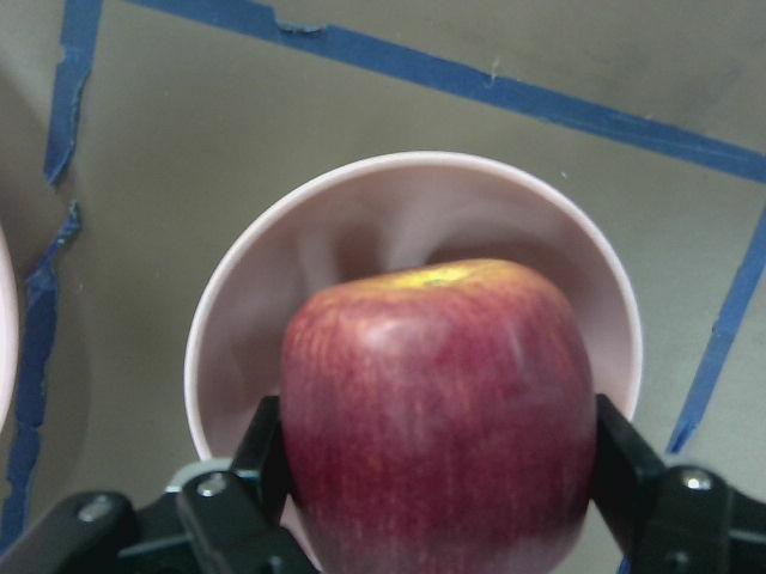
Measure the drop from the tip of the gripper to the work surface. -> Around 1.7 in
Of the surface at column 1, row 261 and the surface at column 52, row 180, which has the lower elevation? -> The surface at column 52, row 180
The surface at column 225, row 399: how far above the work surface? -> Around 0.7 in
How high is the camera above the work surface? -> Around 7.3 in
